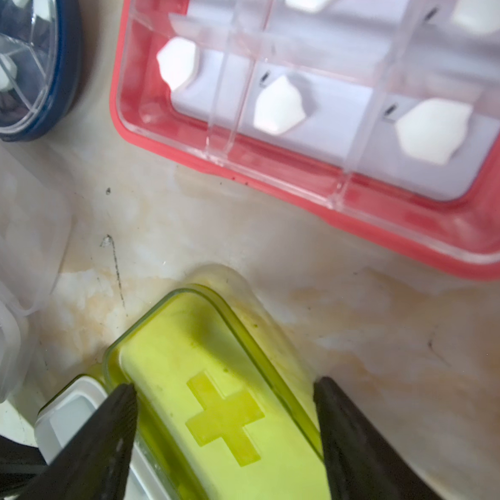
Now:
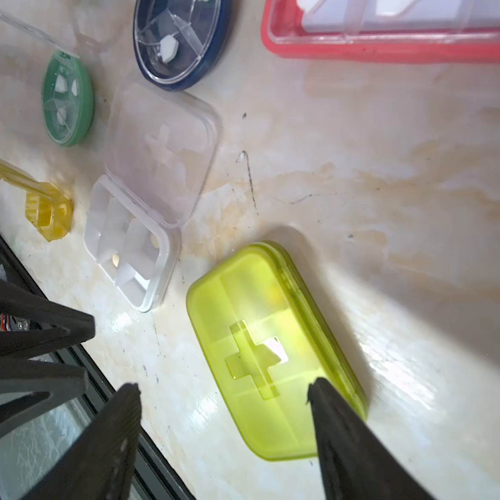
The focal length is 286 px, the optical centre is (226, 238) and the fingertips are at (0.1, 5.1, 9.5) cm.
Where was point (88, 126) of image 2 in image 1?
out of view
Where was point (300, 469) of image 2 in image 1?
out of view
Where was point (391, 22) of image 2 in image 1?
[272, 136]
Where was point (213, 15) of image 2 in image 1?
[49, 53]
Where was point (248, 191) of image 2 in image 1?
[115, 286]
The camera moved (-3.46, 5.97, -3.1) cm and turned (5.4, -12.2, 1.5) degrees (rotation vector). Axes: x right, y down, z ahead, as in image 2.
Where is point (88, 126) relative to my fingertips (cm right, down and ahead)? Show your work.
Match in image 1: out of view, so can't triangulate
Depth by eye ≈ 24.8 cm
Right of the camera ≈ -11.9 cm
Down from the camera ≈ -9.0 cm
From the fingertips = (right, down, depth) - fingertips = (-11.9, -9.0, 24.8) - (0.1, 5.1, 9.5) = (-12.0, -14.1, 15.3) cm
Between the fingers? no
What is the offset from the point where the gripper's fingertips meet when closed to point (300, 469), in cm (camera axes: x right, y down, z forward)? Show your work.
Match in image 1: out of view, so can't triangulate
Depth by eye ≈ 16.7 cm
Right of the camera ≈ 4.4 cm
Down from the camera ≈ 12.6 cm
From the fingertips = (right, down, depth) - fingertips = (4.4, 12.6, 16.7) - (0.1, 5.1, 9.5) = (4.3, 7.5, 7.2) cm
Between the fingers? no
